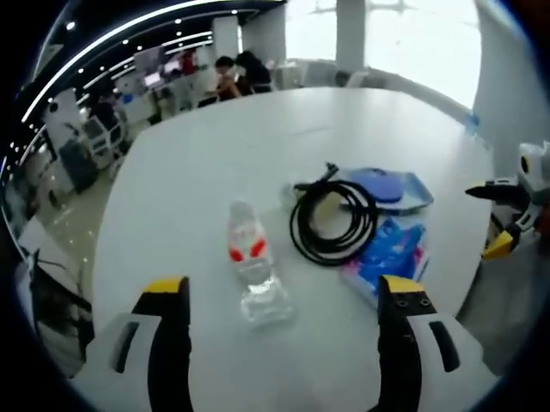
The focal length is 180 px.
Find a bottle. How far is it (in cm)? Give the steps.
Position in the image: (266, 304)
Edge pixels: (235, 269), (272, 255)
Size in pixels = sqrt((272 - 235)^2 + (269 - 255)^2) = 40 px
Actual size: about 4.2 cm
Distance from the camera = focal length * actual size / size in pixels = 180 * 4.2 / 40 = 18.9 cm
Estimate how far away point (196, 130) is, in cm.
57.9
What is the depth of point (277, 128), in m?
0.537
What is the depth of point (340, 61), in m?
2.243
